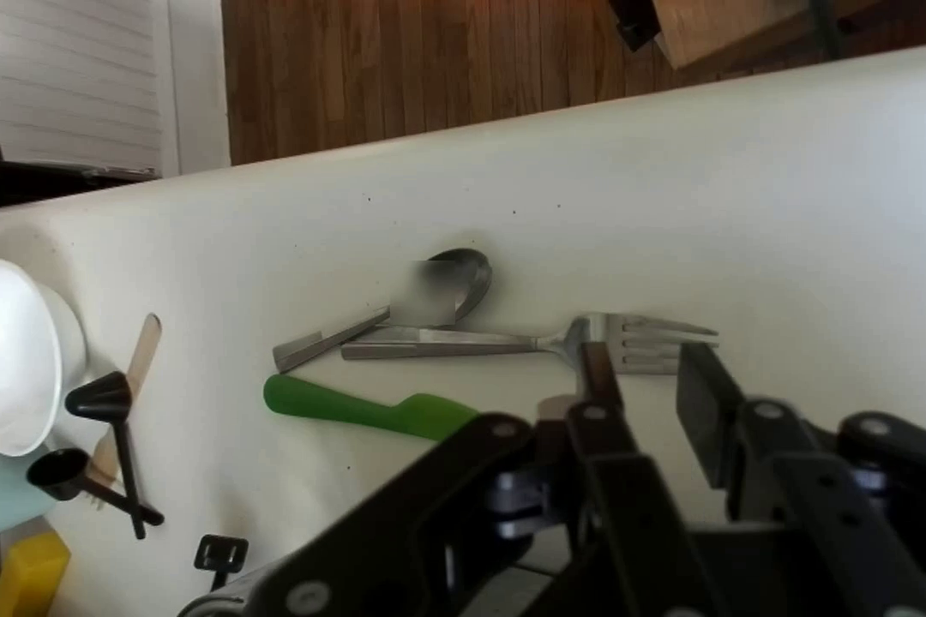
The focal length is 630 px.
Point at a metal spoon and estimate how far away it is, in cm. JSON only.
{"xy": [471, 279], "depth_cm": 28.9}
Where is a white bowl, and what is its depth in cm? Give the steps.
Location: (29, 326)
Edges: (31, 279), (31, 451)
Span in the image = 451 - 279 = 172 px
Real span ~ 11.8 cm
Distance = focal length * real span / span in the image = 630 * 11.8 / 172 = 43.2 cm
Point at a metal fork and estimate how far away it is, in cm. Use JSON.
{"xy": [642, 339], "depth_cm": 26.8}
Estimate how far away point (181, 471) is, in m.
0.414
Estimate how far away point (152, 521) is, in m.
0.422
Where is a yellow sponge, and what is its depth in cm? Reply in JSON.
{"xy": [33, 568], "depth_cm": 46.4}
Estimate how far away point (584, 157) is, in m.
0.274
